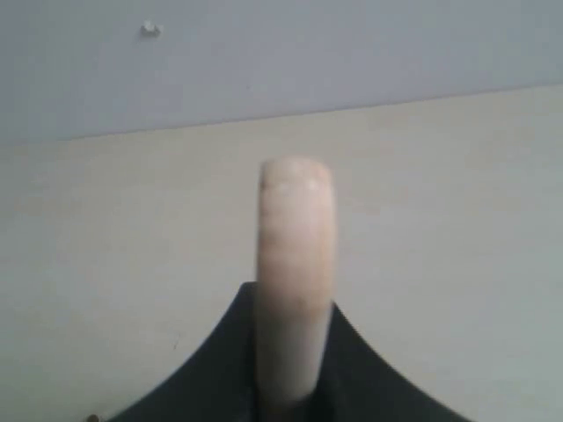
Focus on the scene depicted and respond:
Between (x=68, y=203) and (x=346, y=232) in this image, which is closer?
(x=346, y=232)

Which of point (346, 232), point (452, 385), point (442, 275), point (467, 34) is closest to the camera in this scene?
point (452, 385)

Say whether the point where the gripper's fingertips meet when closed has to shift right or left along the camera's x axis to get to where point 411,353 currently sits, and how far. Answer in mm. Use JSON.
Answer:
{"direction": "right", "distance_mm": 81}

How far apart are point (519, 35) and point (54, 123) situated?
1.791 feet

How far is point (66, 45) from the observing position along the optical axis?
48.4cm

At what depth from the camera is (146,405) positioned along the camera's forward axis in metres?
0.064

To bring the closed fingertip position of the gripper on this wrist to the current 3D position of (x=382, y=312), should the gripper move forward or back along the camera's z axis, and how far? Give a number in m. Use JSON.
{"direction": "forward", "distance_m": 0.179}

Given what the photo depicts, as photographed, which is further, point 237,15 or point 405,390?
point 237,15

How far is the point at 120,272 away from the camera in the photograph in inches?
15.45

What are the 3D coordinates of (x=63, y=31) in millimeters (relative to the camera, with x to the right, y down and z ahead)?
(-233, -175, 471)

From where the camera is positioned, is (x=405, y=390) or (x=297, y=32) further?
(x=297, y=32)

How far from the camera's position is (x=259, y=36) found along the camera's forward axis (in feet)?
1.429

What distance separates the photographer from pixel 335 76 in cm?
45.2

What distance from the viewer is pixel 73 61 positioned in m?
0.497

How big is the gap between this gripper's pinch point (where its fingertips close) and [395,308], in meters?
0.200

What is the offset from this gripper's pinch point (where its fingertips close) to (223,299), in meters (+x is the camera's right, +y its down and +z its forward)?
(-0.046, 0.049, 0.222)

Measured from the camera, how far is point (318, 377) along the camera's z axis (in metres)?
0.080

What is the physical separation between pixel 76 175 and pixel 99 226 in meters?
0.114

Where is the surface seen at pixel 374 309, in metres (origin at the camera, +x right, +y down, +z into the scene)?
(0.066, 0.080, 0.302)

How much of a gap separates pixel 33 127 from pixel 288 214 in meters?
0.626

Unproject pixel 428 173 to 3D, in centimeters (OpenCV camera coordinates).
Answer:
(12.9, -1.8, 37.8)

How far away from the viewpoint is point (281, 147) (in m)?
0.459

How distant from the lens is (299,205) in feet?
0.225

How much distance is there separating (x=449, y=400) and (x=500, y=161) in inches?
8.11

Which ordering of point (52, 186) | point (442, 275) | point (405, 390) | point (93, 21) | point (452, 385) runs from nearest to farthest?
point (405, 390)
point (452, 385)
point (442, 275)
point (93, 21)
point (52, 186)

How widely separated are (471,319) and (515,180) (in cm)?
13.1

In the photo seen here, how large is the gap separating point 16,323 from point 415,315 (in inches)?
13.18
